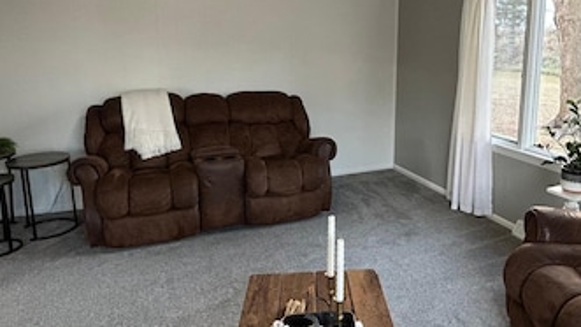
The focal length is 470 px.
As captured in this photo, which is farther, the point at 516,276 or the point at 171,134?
the point at 171,134

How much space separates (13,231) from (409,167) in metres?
3.63

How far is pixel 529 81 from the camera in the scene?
11.2ft

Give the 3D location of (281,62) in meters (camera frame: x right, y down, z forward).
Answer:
(-0.07, -1.06, 4.86)

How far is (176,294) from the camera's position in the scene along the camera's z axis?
306 centimetres

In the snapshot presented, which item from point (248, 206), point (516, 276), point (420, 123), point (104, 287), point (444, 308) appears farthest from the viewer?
point (420, 123)

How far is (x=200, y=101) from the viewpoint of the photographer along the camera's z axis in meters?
4.43

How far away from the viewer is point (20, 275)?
11.3ft

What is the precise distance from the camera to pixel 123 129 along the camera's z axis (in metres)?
4.19

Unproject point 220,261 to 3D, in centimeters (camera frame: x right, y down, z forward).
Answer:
(-45, 65, 345)

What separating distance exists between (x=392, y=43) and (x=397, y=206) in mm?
1968

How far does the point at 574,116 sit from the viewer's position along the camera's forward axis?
9.68 feet

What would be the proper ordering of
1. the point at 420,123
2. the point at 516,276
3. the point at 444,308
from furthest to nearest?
the point at 420,123, the point at 444,308, the point at 516,276

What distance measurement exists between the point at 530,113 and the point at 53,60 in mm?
3987

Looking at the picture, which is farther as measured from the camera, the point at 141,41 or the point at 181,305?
the point at 141,41

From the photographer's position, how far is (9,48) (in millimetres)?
4158

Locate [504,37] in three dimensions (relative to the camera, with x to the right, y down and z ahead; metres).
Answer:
(1.82, -1.06, 3.66)

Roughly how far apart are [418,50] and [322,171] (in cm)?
180

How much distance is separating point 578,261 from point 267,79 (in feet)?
11.3

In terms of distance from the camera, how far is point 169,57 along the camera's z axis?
178 inches

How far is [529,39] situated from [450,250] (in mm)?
1727

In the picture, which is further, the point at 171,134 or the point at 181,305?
the point at 171,134

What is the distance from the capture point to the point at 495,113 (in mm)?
3856
